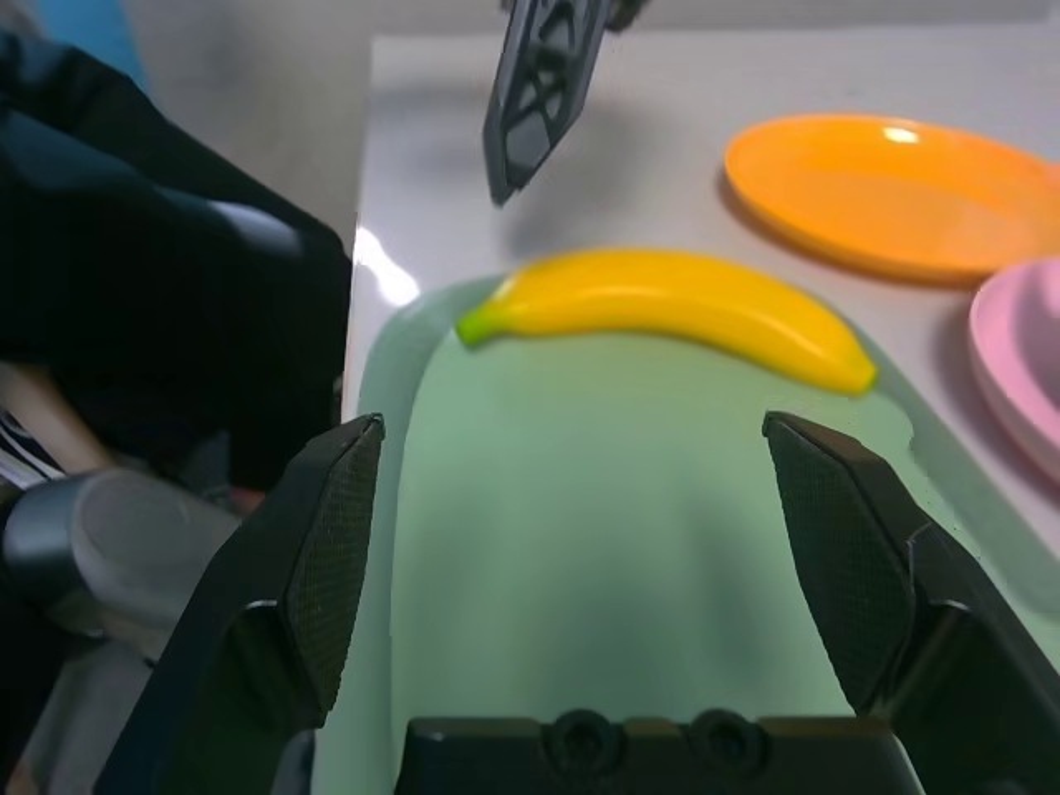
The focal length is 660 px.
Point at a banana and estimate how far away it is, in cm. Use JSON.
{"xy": [671, 310], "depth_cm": 26.7}
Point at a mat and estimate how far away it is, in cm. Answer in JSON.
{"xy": [615, 547], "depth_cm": 20.2}
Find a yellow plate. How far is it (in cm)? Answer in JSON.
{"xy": [885, 191], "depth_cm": 38.2}
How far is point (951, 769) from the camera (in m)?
0.077
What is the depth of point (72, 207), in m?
0.413
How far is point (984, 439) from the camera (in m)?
0.235
